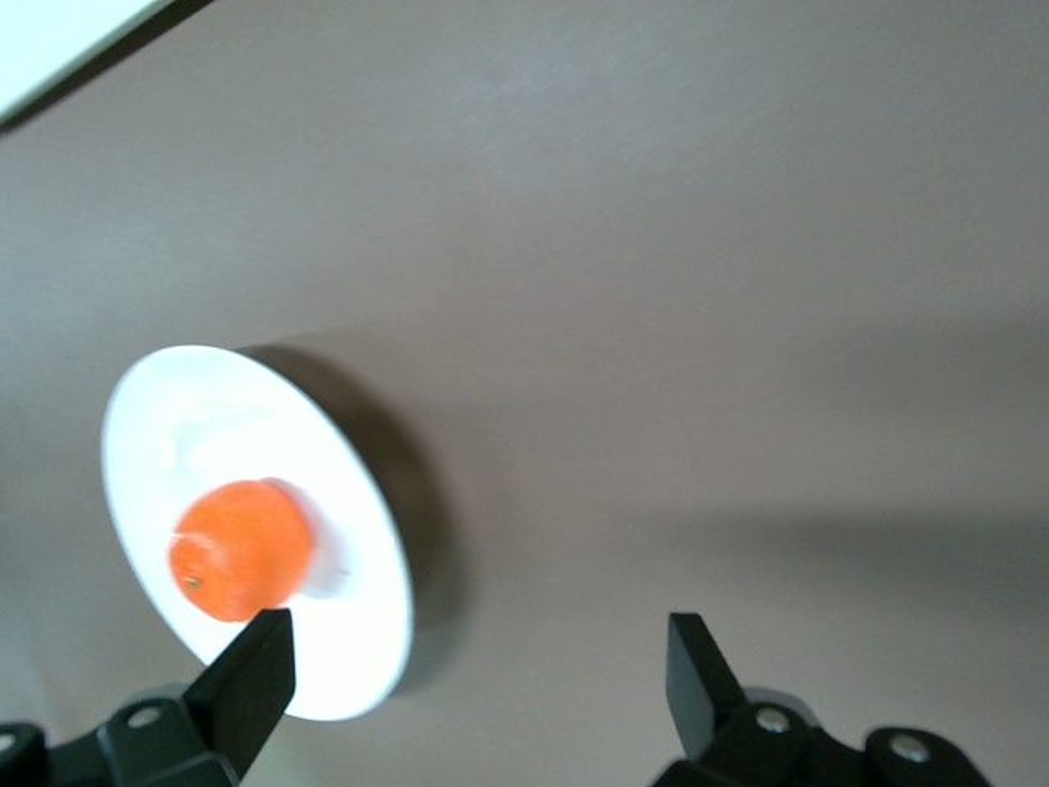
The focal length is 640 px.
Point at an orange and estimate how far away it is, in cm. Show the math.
Location: (241, 545)
Edge pixels: (195, 503), (287, 596)
Size in pixels = sqrt((287 - 195)^2 + (596 - 503)^2) = 131 px
Real size: about 6.8 cm
Distance from the camera = focal length * real size / size in pixels = 640 * 6.8 / 131 = 33.2 cm
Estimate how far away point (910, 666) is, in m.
0.23
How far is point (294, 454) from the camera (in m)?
0.33
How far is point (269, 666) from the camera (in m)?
0.14
